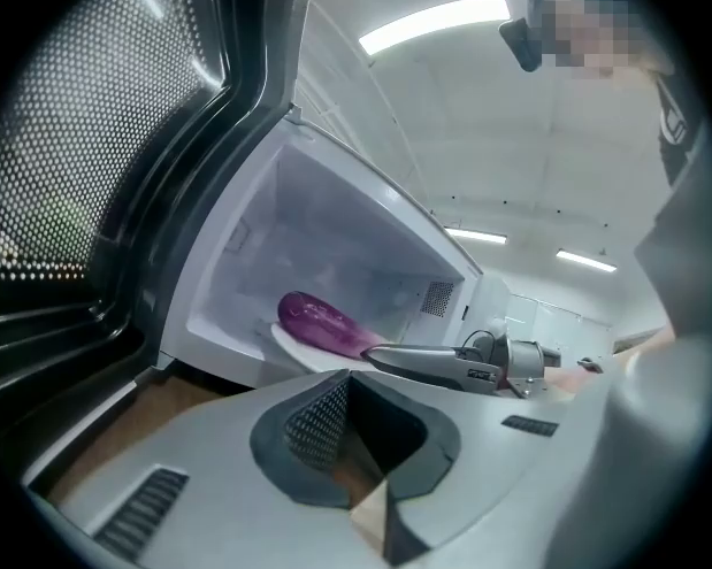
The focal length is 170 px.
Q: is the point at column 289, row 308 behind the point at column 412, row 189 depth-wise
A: No.
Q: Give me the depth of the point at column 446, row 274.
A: About 0.244 m.
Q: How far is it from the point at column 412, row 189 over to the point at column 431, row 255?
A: About 3.613 m.
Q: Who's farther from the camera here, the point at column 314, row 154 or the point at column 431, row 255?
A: The point at column 431, row 255.
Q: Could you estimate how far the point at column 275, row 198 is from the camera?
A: About 0.222 m.
